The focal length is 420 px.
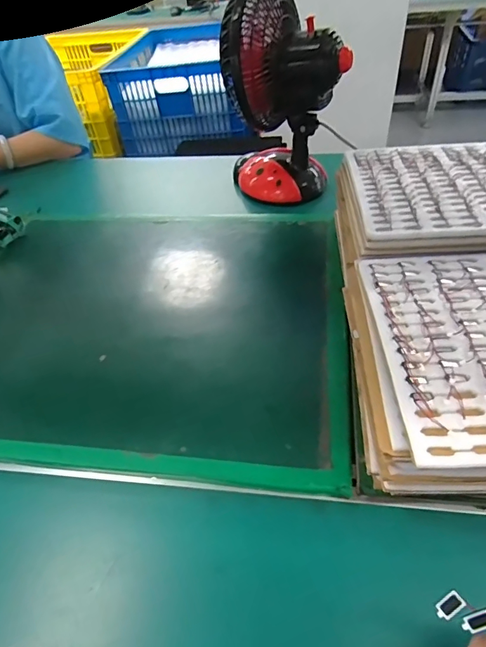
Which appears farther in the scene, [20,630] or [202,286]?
[202,286]

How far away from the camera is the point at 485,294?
391mm

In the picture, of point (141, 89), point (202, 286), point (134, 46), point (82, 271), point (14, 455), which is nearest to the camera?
point (14, 455)

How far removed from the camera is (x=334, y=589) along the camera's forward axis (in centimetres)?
38.0

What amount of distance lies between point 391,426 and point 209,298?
0.347 m

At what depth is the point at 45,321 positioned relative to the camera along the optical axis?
25.16 inches

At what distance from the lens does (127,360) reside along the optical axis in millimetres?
540

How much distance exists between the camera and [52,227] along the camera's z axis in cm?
76.9

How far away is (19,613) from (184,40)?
1926mm

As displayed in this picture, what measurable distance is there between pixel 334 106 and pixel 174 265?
1.035 m

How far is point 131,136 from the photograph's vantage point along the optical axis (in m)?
1.403

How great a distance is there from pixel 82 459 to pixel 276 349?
251 mm

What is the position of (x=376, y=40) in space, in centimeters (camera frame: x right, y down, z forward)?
(37.7, -80.0, 120.0)

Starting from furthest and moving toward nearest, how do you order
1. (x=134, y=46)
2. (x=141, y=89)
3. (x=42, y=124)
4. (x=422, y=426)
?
(x=134, y=46) → (x=141, y=89) → (x=42, y=124) → (x=422, y=426)

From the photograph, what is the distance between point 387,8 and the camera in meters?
1.130

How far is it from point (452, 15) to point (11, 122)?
2.242 metres

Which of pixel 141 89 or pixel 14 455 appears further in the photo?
pixel 141 89

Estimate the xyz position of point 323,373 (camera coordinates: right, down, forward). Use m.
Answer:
(0.092, 0.058, 0.473)

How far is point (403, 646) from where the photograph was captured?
35.9cm

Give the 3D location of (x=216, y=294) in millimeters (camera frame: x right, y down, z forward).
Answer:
(-38, -41, 604)

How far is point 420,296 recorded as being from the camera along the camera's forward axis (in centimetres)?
39.7

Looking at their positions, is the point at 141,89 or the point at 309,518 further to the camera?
the point at 141,89

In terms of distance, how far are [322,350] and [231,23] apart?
1.587ft
